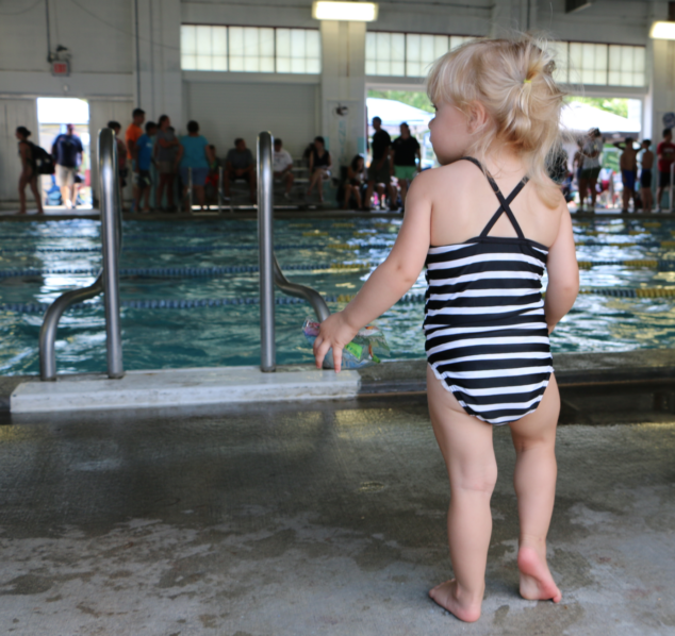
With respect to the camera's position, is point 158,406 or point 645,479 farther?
point 158,406

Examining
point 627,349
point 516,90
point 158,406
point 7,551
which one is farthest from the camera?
point 627,349

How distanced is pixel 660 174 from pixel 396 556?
16673 mm

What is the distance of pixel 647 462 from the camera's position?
84.1 inches

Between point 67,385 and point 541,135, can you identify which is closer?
point 541,135

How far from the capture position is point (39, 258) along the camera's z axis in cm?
806

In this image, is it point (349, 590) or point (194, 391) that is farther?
point (194, 391)

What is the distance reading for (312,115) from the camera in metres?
17.5

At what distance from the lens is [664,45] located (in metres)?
18.6

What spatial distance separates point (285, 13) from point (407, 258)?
16.9 metres

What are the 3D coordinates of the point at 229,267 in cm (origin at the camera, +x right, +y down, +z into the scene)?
(-100, -47, 693)

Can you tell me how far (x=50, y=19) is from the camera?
16188 millimetres

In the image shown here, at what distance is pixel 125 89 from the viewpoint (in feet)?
54.3

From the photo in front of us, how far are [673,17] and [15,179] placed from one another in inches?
637

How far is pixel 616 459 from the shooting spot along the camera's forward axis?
215 centimetres

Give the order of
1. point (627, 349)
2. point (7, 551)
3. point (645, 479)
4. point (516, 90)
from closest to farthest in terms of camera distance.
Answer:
1. point (516, 90)
2. point (7, 551)
3. point (645, 479)
4. point (627, 349)

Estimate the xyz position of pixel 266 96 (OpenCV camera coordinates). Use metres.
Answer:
(-1.63, -5.10, 17.19)

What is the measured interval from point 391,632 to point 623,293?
502 cm

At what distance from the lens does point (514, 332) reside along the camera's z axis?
1.38 meters

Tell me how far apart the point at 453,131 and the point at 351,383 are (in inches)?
59.1

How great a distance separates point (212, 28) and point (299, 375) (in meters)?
15.6

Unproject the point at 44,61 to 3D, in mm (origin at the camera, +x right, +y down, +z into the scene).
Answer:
(-6388, -5600, 16297)

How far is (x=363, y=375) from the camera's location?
283 centimetres
